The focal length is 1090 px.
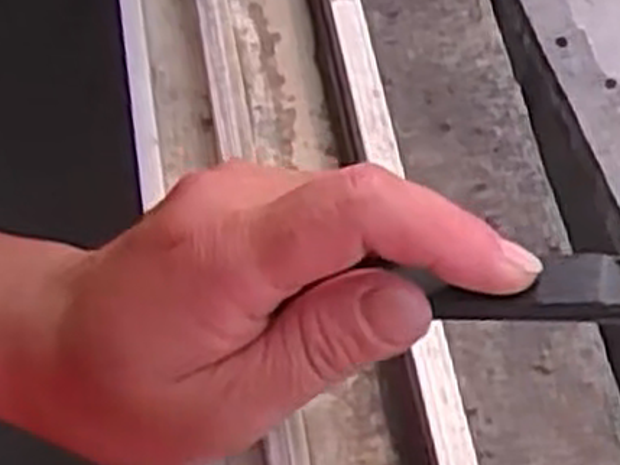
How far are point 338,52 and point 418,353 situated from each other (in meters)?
0.114

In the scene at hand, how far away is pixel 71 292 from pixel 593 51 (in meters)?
2.472

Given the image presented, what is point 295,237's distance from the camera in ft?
0.748

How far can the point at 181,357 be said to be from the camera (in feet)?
0.795

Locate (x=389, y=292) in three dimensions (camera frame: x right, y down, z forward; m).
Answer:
(0.017, 0.013, 0.239)

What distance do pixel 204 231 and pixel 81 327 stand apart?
4.4cm

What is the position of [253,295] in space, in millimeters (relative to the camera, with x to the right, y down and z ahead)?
(-12, 14, 235)

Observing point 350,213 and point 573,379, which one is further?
point 573,379

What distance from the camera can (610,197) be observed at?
2309mm

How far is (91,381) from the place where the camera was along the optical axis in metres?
0.249

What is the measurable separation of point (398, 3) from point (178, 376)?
20.5 cm

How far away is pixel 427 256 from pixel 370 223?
0.050 ft

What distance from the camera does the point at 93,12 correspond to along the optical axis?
1.181 m

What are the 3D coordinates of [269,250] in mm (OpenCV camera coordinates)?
(-9, 4, 230)

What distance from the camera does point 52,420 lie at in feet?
0.890

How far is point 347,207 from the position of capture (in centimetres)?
22.6

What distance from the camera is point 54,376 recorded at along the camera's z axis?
0.266 m

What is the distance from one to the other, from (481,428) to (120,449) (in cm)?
11.3

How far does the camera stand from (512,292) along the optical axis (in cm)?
23.9
